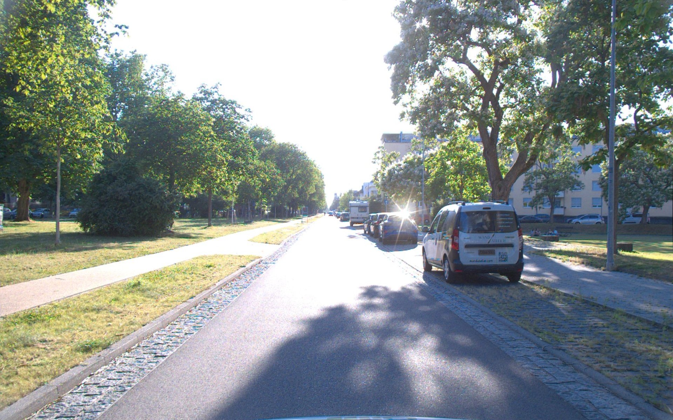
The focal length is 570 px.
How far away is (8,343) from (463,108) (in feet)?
83.3

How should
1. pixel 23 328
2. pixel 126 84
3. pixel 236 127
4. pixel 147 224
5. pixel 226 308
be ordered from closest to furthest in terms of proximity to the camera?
pixel 23 328 < pixel 226 308 < pixel 147 224 < pixel 236 127 < pixel 126 84

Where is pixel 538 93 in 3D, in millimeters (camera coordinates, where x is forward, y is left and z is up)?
(26198, -9107, 5009)

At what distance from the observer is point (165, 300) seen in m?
9.56

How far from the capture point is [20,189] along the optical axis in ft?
148

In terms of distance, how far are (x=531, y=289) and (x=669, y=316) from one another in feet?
10.8

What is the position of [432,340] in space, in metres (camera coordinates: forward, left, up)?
(6.85, -1.10, -1.54)

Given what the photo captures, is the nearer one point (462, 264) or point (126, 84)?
point (462, 264)

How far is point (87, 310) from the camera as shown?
8212 mm

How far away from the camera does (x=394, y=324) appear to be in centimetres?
781

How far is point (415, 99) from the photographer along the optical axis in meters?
32.6

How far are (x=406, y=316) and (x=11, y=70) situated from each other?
9.28 m

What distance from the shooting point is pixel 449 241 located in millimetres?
12974

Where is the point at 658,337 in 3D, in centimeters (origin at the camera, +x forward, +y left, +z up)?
(703, -393, -155)

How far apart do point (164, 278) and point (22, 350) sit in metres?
6.54

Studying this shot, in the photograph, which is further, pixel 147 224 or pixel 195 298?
pixel 147 224

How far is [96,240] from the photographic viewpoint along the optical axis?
22.1m

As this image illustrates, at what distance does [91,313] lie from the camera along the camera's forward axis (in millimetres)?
8082

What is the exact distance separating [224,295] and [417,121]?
2148 cm

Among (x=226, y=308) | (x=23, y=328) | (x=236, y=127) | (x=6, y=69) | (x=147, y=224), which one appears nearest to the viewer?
(x=23, y=328)

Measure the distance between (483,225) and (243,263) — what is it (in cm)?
763

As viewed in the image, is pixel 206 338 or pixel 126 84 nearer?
pixel 206 338

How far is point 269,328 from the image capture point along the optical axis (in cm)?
751
